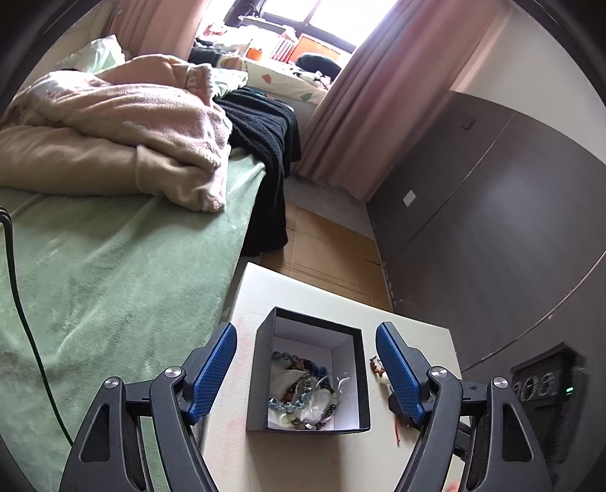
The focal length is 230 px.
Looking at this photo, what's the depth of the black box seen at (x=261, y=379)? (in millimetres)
~183 mm
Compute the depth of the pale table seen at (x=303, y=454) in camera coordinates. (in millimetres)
~178 mm
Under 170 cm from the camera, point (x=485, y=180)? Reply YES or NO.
YES
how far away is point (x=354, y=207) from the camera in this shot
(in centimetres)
~165.8 cm
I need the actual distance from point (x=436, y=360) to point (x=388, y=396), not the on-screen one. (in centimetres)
~15.0 cm
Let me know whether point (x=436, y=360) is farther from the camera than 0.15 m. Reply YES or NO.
YES
